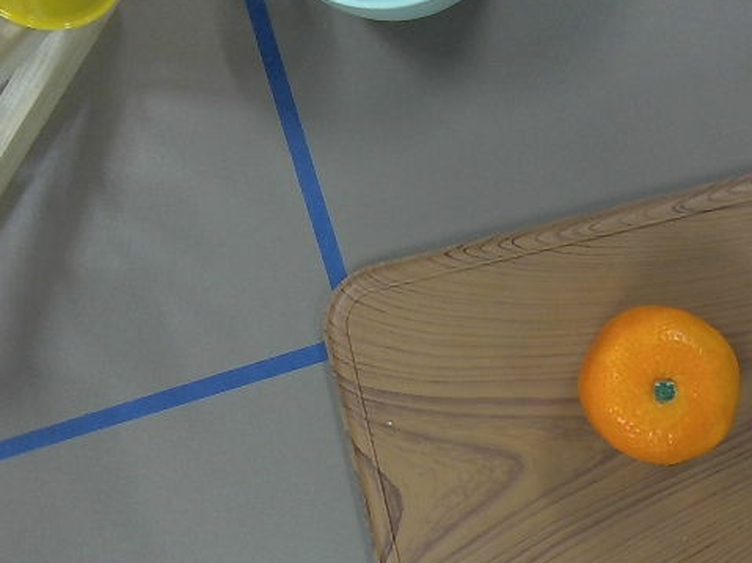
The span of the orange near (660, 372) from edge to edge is 7 cm.
